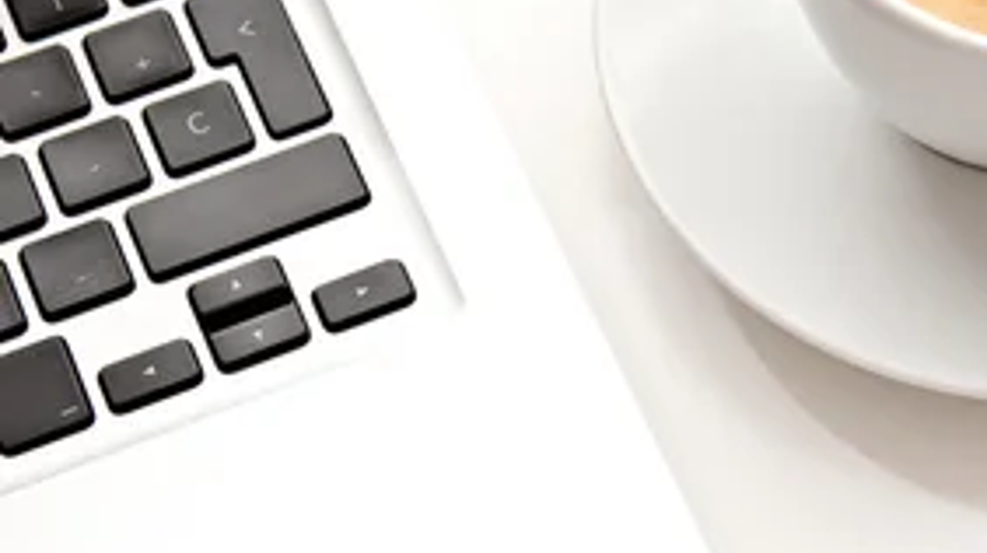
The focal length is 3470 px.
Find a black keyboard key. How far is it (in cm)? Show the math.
Pixel: (246, 208)
Edge pixels: (138, 246), (358, 169)
Size in the image = √((358 - 138)² + (246 - 169)²) = 233 px
Real size ≈ 3.8 cm
Distance = focal length × real size / size in the image = 3470 × 3.8 / 233 = 56.6 cm
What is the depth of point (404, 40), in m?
0.590
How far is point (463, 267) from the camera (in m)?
0.574
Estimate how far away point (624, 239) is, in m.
0.601
